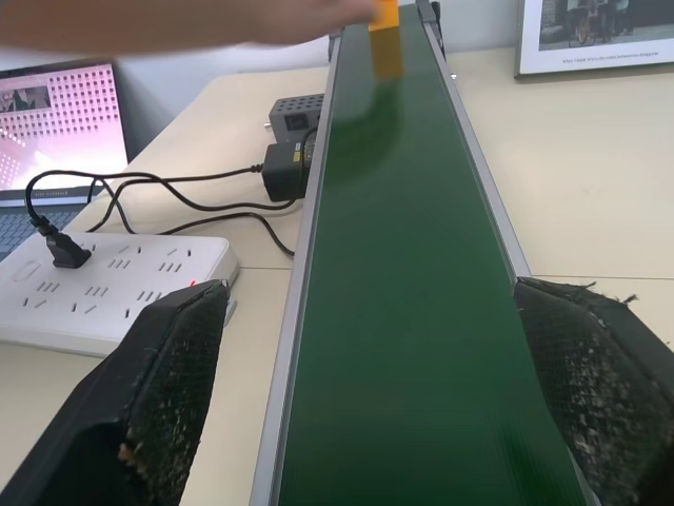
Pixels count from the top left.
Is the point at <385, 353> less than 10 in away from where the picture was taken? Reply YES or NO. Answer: YES
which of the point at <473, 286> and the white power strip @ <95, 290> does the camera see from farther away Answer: the white power strip @ <95, 290>
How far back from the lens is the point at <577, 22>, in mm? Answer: around 419 mm
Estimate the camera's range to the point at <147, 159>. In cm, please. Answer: around 50.3 cm
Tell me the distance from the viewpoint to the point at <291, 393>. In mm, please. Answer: around 145 mm
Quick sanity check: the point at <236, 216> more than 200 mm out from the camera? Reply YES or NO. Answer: YES
